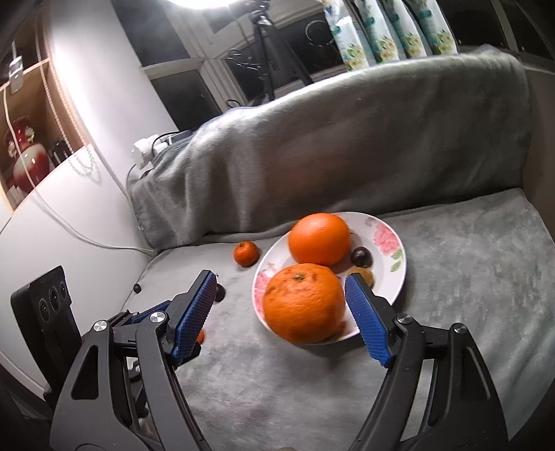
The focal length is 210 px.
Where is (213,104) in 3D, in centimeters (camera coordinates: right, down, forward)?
(-33.6, -59.2, 95.2)

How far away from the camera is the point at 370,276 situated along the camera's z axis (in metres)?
0.201

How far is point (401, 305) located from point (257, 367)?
163 millimetres

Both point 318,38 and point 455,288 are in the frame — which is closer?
point 455,288

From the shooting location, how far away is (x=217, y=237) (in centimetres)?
43.8

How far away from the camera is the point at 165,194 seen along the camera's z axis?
39.3 cm

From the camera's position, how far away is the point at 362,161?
0.248m

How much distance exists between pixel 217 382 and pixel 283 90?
113.5 cm

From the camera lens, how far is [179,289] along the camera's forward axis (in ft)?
1.205

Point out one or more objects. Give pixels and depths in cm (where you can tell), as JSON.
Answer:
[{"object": "tan fruit", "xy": [364, 276]}, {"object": "dark fruit", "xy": [361, 256], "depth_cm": 22.5}, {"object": "plate", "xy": [392, 278], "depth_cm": 18.2}]

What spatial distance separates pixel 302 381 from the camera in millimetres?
158

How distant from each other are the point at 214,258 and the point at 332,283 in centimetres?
28.6

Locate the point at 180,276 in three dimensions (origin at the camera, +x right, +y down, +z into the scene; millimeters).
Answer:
(-203, 119, 399)

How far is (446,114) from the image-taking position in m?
0.167

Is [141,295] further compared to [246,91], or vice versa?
[246,91]

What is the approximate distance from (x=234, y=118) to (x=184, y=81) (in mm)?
802

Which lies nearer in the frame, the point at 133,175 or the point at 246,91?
the point at 133,175

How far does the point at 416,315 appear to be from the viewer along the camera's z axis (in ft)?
0.515
